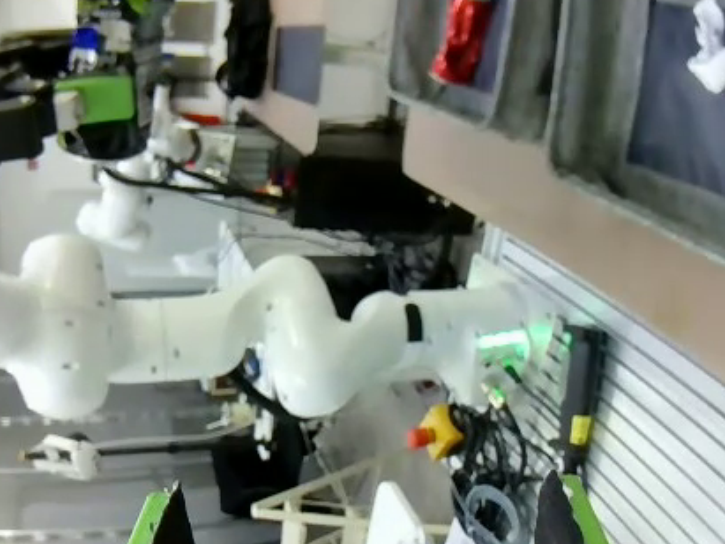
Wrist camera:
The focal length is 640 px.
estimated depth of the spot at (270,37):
7 feet
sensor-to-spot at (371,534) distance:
4 feet
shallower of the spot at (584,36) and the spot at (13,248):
the spot at (584,36)
